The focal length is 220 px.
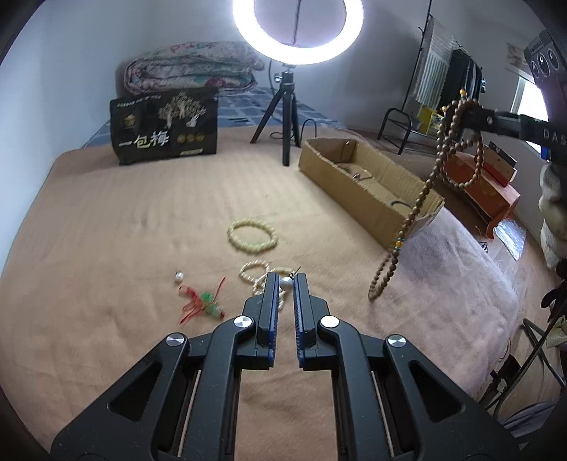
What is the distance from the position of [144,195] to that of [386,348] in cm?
37.1

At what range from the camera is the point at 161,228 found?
26.3 cm

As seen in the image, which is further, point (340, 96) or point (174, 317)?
point (340, 96)

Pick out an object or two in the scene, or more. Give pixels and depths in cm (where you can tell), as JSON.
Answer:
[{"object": "pale yellow bead bracelet", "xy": [252, 236]}, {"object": "folded quilt", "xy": [191, 67], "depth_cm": 81.1}, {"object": "tripod", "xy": [287, 124], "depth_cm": 42.6}, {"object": "silver pearl", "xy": [286, 283], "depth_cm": 22.4}, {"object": "orange box", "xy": [486, 192]}, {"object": "red-green tassel charm", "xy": [207, 301], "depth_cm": 20.3}]

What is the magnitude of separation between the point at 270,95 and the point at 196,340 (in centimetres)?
138.4

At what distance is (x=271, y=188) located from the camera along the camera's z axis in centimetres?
37.1

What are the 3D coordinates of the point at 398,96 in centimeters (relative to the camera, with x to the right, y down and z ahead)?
(126.3, -141.3, 187.1)

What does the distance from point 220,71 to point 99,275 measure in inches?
43.32

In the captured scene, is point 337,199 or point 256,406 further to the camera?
point 337,199

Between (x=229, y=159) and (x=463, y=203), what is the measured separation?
5.679 feet

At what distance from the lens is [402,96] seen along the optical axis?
188.3 cm

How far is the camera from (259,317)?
8.3 cm

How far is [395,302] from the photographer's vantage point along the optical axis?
235 mm

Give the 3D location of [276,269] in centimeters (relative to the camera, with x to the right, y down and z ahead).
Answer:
(-0.8, 5.1, 24.7)

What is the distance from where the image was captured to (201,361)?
6.3cm

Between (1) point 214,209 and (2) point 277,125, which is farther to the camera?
(2) point 277,125

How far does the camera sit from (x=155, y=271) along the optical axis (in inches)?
8.46

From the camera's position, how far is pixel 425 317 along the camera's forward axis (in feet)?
0.722
